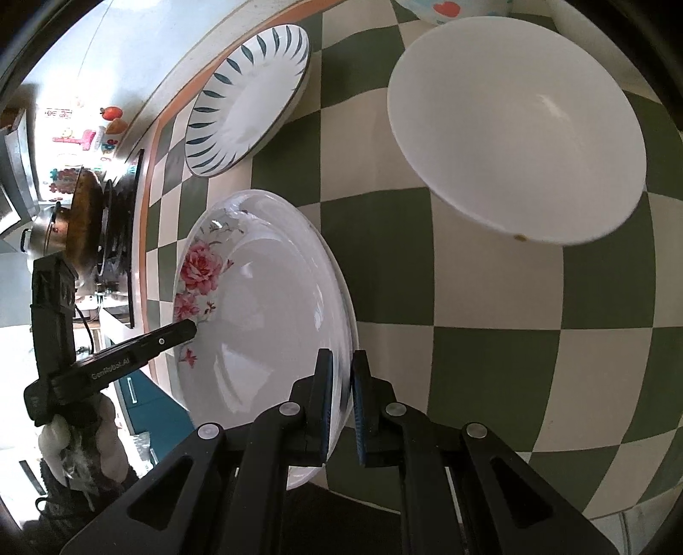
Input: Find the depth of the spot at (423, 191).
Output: Close to 0.137 metres.
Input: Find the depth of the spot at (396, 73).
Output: Close to 0.082 metres.
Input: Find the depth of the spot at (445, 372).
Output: Close to 0.137 metres.
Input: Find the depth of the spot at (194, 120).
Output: Close to 0.220 metres.
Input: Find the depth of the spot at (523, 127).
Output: Close to 0.086 metres.
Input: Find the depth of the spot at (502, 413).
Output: Close to 0.119 metres.
